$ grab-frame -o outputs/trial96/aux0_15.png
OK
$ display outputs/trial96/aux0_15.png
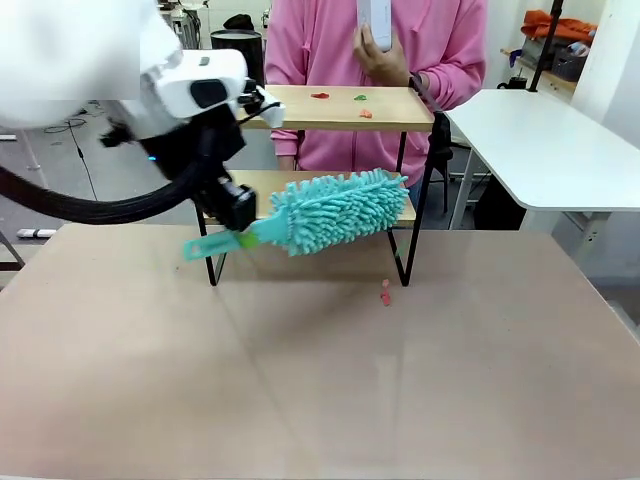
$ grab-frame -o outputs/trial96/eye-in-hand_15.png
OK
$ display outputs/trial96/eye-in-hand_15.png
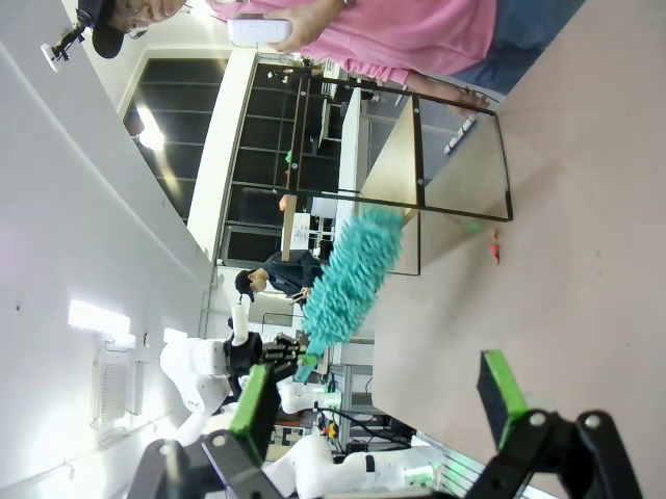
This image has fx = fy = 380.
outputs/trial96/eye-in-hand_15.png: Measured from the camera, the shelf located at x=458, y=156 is 27.6 in away.
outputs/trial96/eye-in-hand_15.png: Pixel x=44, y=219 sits 68.4 in from the camera.
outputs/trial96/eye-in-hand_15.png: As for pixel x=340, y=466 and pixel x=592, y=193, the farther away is pixel x=340, y=466.
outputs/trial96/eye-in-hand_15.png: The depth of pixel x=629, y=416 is 9.7 in.
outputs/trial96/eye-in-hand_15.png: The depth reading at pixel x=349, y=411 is 88.7 in.
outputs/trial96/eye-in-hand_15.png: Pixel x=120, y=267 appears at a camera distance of 110.0 in.
